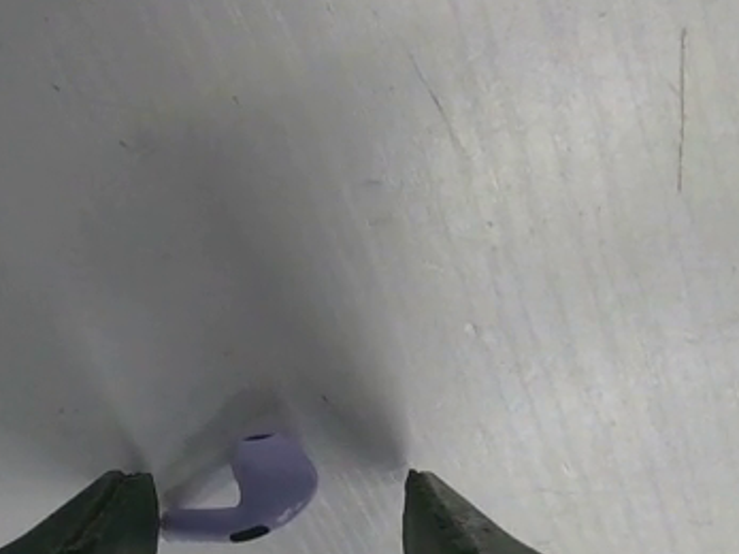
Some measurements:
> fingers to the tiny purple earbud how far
0.3 centimeters
